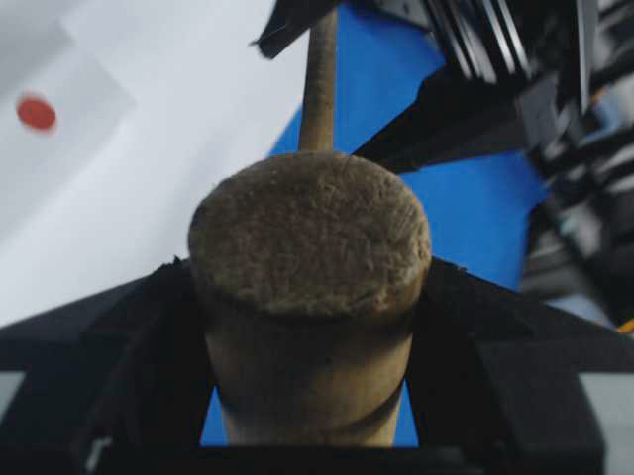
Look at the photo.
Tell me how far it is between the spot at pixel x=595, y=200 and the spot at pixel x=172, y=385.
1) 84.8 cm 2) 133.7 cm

1)

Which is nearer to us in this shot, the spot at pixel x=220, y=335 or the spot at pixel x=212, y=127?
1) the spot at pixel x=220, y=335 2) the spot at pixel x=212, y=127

1)

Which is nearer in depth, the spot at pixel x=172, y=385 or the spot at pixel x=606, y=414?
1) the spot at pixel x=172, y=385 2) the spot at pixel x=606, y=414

2)

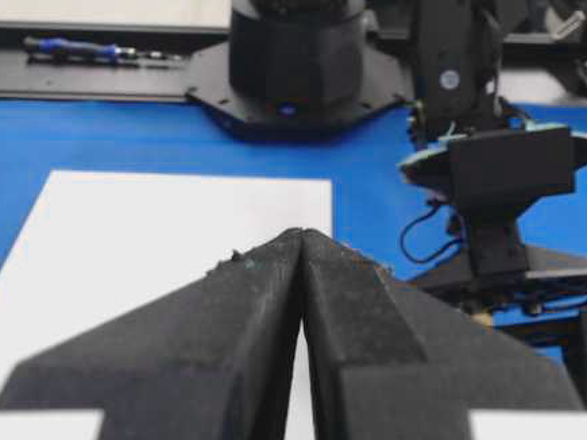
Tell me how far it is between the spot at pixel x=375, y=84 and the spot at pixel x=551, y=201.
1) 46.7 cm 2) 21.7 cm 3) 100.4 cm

2)

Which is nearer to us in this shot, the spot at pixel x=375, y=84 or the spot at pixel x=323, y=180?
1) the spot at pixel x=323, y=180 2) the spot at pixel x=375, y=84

1)

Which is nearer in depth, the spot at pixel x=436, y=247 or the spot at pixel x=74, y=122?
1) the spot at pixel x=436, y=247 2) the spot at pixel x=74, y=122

1)

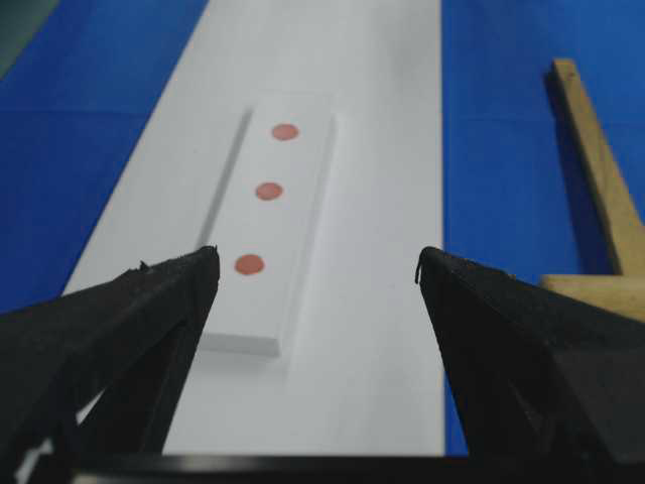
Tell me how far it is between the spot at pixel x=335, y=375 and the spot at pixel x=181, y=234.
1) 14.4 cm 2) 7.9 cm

1)

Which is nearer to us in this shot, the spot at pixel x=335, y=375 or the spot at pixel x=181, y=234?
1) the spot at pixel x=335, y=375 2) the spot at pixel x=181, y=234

1)

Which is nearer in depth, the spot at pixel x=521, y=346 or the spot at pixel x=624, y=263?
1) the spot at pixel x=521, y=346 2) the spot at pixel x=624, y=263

1)

